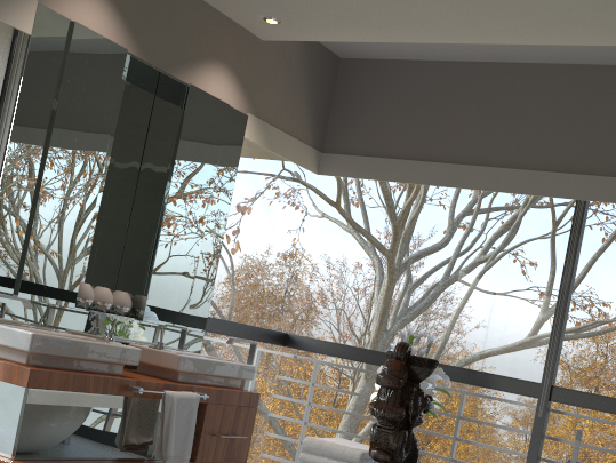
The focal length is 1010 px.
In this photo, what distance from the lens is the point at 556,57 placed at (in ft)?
20.3

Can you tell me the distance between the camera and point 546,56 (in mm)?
6204

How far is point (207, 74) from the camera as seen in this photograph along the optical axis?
5.78 m

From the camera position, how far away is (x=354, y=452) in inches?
172

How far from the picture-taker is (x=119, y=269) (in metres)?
5.62

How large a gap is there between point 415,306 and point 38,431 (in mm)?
17566

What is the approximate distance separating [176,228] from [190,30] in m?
1.08

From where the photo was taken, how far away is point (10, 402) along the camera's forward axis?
428 centimetres

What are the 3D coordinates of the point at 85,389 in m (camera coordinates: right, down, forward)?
(-1.00, 0.71, 4.47)

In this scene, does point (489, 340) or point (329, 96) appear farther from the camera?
point (489, 340)

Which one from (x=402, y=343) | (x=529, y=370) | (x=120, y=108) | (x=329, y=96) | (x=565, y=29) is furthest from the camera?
(x=529, y=370)

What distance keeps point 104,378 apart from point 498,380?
2587mm

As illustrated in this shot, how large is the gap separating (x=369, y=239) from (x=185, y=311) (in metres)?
12.8

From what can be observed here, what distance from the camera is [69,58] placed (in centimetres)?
480

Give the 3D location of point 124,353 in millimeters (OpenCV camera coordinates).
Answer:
(-877, 582, 4772)

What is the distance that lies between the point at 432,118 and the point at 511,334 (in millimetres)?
2217

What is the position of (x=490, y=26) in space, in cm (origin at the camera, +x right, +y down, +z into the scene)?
(92, -102, 523)

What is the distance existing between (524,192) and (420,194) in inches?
540

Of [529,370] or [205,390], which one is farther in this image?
[529,370]

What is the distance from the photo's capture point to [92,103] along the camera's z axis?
16.3ft

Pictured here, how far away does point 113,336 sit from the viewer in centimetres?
493

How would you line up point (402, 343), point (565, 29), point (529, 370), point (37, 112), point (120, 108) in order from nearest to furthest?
point (402, 343) → point (37, 112) → point (565, 29) → point (120, 108) → point (529, 370)

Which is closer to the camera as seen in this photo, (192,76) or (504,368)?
(192,76)
